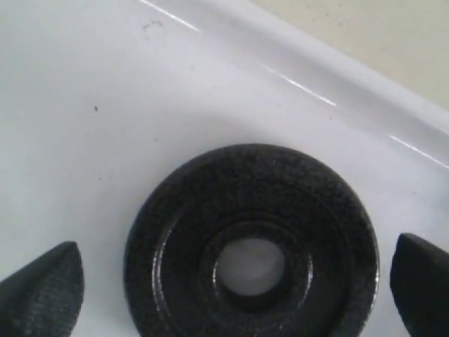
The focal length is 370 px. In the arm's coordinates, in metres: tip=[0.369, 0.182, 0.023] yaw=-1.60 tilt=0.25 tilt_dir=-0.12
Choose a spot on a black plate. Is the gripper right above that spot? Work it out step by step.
Black plate: pixel (252, 258)
Where the gripper would land: (240, 243)
Gap right in the image: about 0.005 m
Gap up in the image: about -0.006 m
Image right, in the arm's axes = (cos(yaw), sin(yaw)) = (cos(-1.60), sin(-1.60)) = (-0.029, -1.000)
Image up, in the arm's axes = (-sin(yaw), cos(yaw)) = (1.000, -0.029)
Move = gap right * image right + gap up * image up = 0.005 * (-0.029, -1.000) + (-0.006) * (1.000, -0.029) = (-0.006, -0.005) m
New position = tip + move = (0.369, 0.182) + (-0.006, -0.005) = (0.363, 0.177) m
Distance to move = sqrt((-0.006)^2 + (-0.005)^2) = 0.008 m
Lined up (within 0.02 m)? 0.008 < 0.02, so yes
